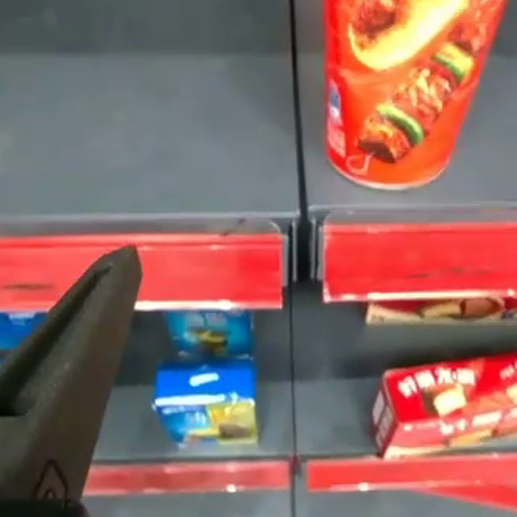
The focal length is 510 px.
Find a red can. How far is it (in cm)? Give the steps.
Position in the image: (407, 86)
Opposite edges: (329, 94), (472, 94)
Apparent size = 472 − 329 = 143 px
Physical size ≈ 6.0 cm
Distance = focal length × physical size / apparent size = 510 × 6.0 / 143 = 21.4 cm
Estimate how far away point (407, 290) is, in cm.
25.6
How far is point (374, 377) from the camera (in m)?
0.563
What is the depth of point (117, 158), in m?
0.265
